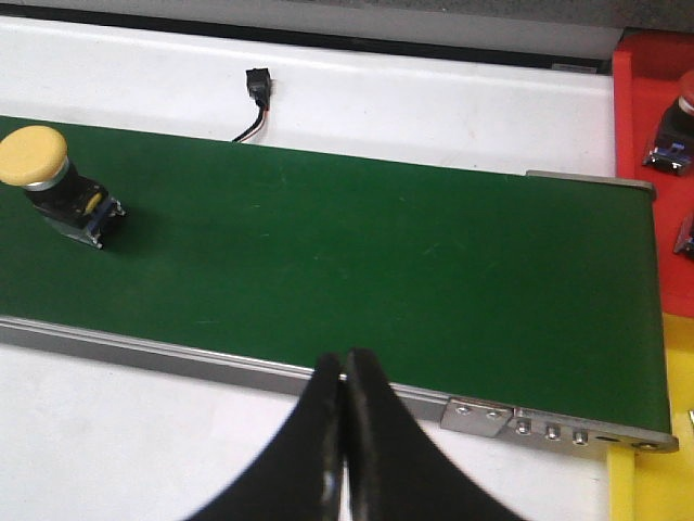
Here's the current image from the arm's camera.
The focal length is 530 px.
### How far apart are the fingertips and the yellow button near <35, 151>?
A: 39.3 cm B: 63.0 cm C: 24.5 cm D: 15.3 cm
C

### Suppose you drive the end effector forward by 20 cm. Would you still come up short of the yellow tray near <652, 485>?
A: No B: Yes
A

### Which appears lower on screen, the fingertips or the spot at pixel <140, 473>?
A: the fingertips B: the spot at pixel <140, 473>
B

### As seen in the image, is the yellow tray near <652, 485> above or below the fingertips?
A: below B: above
A

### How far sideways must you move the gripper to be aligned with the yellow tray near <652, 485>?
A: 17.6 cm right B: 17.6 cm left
A

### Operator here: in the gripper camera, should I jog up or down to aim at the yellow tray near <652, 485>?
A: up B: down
B

